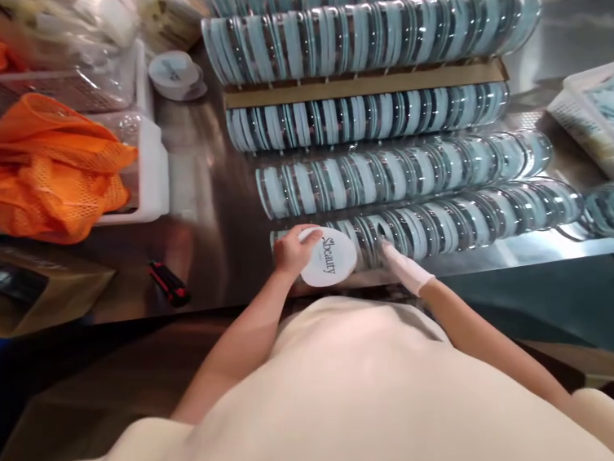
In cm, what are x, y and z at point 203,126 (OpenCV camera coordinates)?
(-37.5, -50.4, 91.9)

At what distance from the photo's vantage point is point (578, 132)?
0.600 meters

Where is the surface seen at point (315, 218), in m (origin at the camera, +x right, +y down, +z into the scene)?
(0.025, -0.047, 0.704)

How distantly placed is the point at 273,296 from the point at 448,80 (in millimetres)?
716

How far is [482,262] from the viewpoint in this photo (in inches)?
25.07

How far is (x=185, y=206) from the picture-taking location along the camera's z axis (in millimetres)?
730

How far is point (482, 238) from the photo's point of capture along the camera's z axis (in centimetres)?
52.4

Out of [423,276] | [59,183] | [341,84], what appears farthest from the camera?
[341,84]

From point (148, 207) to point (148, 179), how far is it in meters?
0.076

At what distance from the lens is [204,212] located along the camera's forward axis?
2.704 ft

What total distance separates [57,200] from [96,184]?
0.086 m

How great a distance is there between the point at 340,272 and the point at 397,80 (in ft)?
1.897

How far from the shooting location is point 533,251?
0.637 meters

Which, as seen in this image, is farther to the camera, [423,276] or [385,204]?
[385,204]

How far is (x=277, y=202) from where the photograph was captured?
0.560 metres

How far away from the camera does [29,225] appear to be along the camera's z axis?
0.476m

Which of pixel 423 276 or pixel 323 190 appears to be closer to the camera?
pixel 423 276

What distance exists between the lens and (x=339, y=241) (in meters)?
0.520

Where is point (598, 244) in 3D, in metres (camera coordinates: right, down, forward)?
(0.731, 0.046, 0.613)

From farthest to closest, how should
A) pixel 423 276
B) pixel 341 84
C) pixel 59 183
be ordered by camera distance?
pixel 341 84 → pixel 59 183 → pixel 423 276

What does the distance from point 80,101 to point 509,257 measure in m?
1.070

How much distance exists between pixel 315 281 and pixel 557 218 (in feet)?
1.786
